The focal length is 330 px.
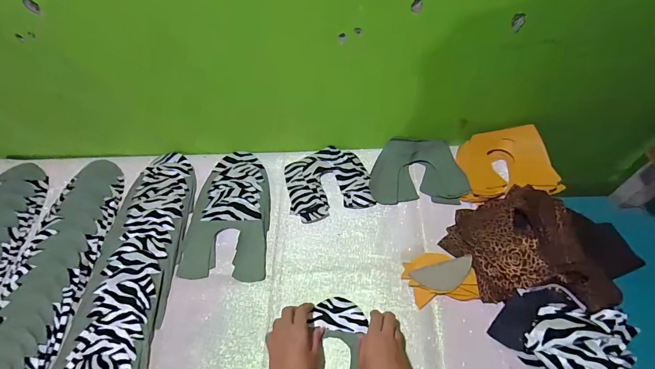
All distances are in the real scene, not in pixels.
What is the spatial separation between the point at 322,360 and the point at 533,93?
618mm

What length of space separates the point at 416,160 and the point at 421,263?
21.7cm

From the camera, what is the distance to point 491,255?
0.532 m

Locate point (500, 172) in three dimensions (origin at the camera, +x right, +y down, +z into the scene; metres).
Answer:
(0.331, -0.022, 0.635)

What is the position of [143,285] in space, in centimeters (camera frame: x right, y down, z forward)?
(-32.1, 17.6, 58.1)

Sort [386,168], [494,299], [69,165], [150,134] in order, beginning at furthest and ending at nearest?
[150,134], [69,165], [386,168], [494,299]

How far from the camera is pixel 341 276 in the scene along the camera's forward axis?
57.4cm

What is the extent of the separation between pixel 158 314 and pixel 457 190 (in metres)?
0.572

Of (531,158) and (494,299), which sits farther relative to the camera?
(531,158)

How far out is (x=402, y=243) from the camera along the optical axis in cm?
58.8

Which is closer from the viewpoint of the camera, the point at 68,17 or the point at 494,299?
the point at 494,299

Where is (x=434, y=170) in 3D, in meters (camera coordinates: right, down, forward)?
(0.213, -0.027, 0.661)

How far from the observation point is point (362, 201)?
0.639 m

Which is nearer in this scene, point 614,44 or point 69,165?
point 614,44

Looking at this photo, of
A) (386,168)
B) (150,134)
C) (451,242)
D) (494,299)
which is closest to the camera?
(494,299)

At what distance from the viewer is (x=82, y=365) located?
0.515 m

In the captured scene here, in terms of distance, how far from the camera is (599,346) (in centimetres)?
44.1

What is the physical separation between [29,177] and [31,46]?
283 millimetres

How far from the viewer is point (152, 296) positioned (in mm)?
569

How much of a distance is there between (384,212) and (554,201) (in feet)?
0.926

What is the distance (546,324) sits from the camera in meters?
0.469

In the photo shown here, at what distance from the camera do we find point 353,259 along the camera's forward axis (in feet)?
1.933

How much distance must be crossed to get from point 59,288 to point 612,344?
2.837 ft
